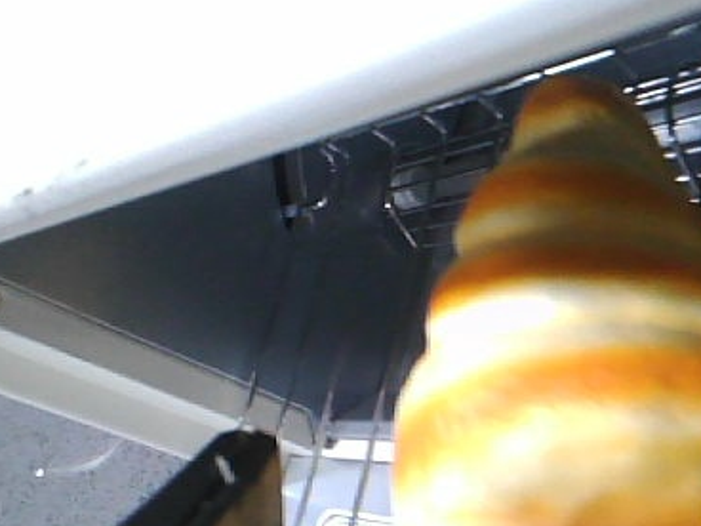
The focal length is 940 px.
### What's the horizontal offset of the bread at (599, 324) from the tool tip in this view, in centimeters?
1.7 centimeters right

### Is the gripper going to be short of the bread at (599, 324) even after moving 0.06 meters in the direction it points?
No

